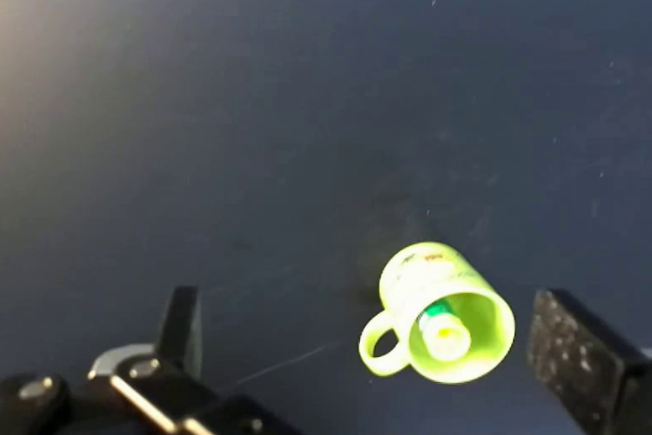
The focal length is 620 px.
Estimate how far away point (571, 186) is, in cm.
53.9
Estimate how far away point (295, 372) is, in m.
0.60
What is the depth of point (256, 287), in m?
0.57
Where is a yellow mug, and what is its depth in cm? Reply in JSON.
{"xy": [450, 318], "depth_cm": 45.4}
